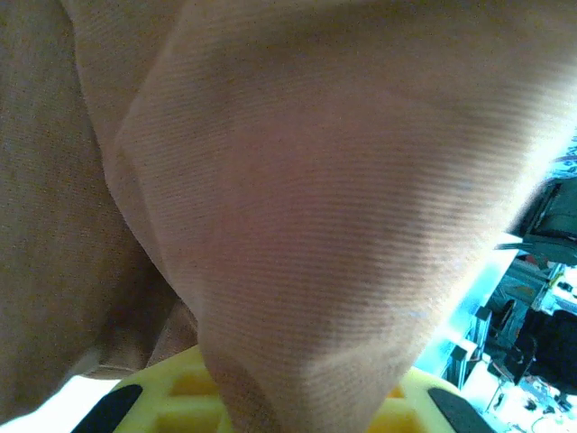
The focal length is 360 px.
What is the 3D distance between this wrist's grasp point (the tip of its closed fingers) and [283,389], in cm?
3.9

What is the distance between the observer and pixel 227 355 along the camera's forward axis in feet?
0.202

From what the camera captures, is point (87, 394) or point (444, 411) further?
point (87, 394)

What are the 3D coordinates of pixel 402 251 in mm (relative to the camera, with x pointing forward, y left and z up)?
(54, -18, -5)

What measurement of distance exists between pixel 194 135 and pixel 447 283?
2.22 inches

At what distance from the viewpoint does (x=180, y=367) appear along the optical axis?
0.070 m

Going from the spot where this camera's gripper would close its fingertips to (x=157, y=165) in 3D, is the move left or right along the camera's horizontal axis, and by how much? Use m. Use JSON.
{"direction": "left", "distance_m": 0.029}

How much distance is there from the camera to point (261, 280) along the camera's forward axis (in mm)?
61

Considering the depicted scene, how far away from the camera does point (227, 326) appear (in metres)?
0.063

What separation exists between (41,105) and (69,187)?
0.024m

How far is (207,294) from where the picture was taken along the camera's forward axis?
0.067 meters

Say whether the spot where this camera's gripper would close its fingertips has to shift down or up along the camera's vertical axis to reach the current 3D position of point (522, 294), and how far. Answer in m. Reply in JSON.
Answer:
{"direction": "down", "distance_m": 0.519}

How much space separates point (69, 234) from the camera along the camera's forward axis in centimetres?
11.2

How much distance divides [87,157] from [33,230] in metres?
0.027

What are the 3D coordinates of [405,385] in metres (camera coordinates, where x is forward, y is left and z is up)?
(0.064, -0.022, -0.030)

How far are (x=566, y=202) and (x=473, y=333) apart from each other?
0.543 m

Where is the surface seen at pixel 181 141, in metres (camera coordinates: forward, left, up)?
(0.076, 0.022, 0.017)

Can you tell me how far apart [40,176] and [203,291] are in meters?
0.070

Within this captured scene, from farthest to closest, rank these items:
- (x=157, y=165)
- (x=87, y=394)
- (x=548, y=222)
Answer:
(x=548, y=222) > (x=87, y=394) > (x=157, y=165)

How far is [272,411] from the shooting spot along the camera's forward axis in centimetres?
5.8

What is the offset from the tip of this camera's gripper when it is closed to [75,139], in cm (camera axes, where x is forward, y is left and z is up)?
(1.0, 6.2, 5.8)

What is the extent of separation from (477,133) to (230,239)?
4.5 centimetres

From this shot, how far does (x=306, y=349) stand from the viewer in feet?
0.180

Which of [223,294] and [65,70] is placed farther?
[65,70]

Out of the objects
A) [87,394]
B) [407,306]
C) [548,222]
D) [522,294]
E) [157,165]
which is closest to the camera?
[407,306]

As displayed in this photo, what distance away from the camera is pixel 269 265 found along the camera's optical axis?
0.199ft
